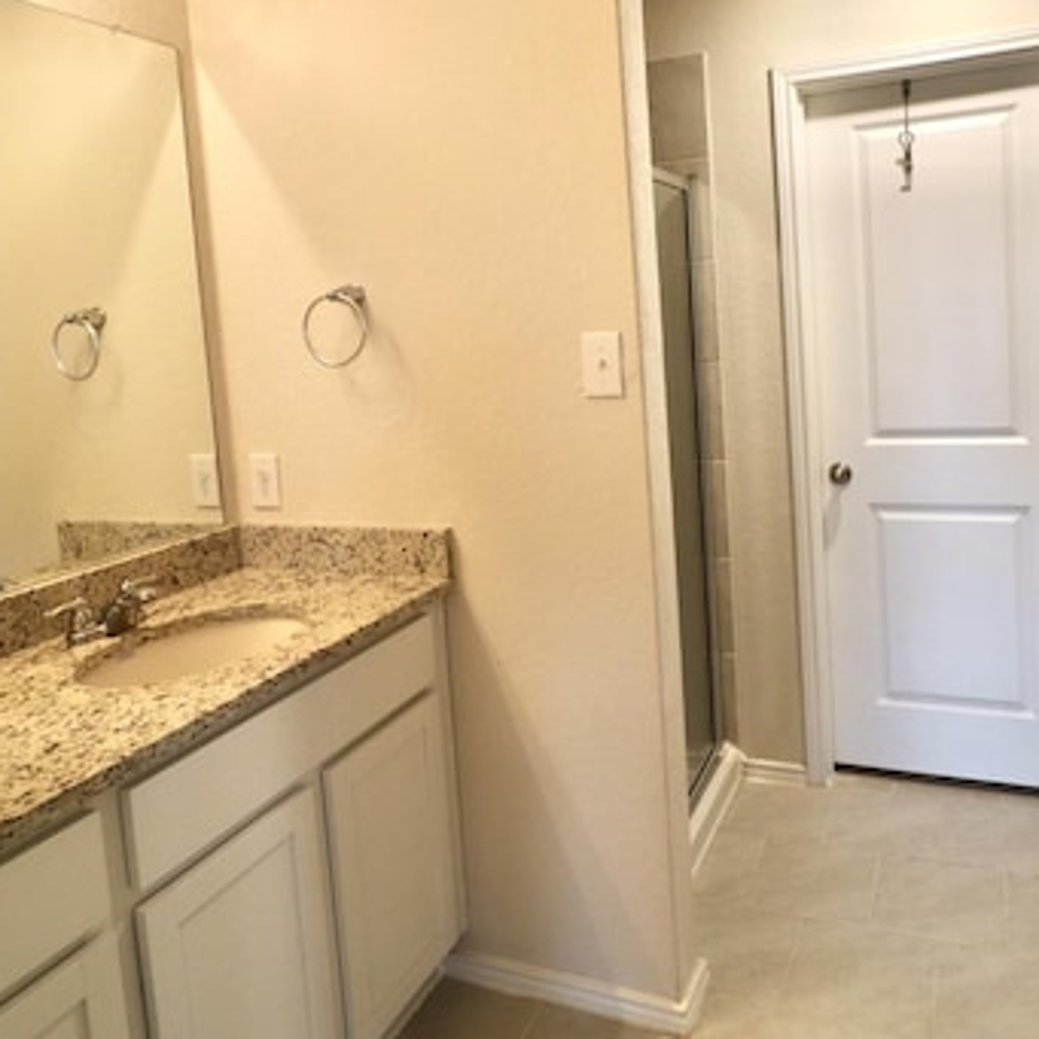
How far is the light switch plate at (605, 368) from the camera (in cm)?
163.5
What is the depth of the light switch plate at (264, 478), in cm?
192.5
